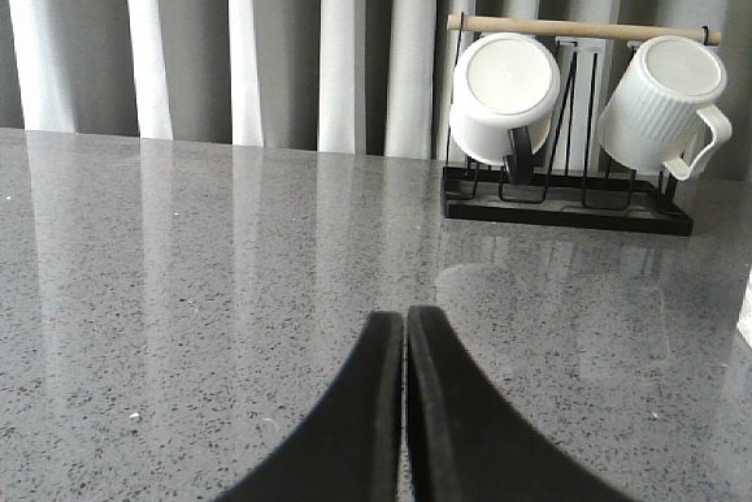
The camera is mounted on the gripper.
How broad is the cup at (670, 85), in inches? Probably around 3.9 in.
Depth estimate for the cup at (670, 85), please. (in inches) About 20.3 in.
